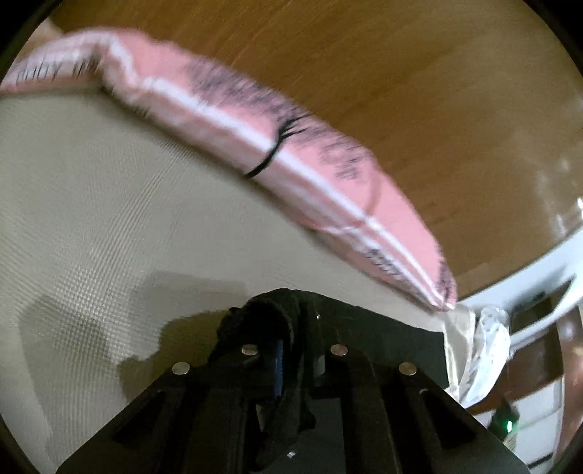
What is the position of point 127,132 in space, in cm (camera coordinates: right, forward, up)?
(-16.9, 16.1, 11.9)

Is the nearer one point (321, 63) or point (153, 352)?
point (153, 352)

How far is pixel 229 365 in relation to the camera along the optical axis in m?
0.07

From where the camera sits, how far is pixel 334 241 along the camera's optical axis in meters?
0.29

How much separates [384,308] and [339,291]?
0.438 feet

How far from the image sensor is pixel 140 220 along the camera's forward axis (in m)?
0.15

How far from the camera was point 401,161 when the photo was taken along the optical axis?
0.39 meters

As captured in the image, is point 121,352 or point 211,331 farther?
point 211,331

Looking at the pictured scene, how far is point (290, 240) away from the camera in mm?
265

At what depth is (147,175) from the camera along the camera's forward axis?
6.62 inches

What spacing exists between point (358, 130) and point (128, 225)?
37.8cm

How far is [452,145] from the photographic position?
1.076 feet

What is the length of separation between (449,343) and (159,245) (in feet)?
3.55

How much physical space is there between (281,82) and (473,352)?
1326mm

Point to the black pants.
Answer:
(281, 321)

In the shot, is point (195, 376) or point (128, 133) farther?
point (128, 133)

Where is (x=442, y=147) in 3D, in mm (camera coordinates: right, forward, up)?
(294, 339, 198)

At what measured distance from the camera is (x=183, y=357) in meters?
0.14
